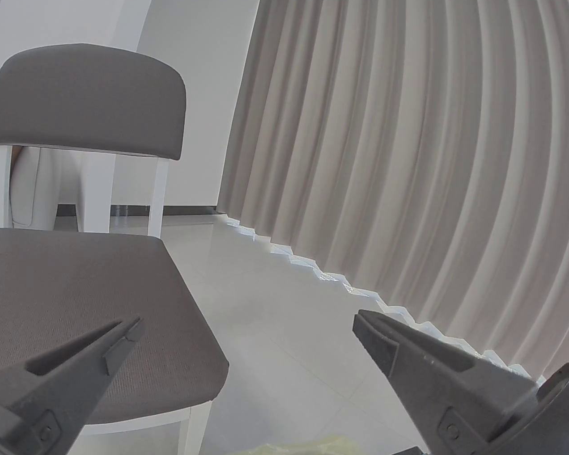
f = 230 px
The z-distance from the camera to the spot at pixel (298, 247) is 161.8 centimeters.
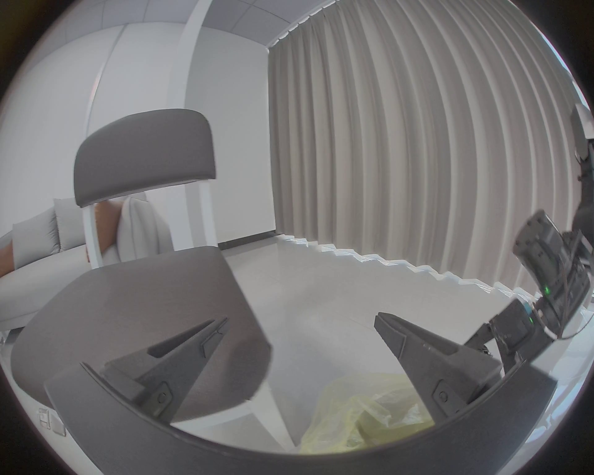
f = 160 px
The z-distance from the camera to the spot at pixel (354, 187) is 128.6 centimeters.
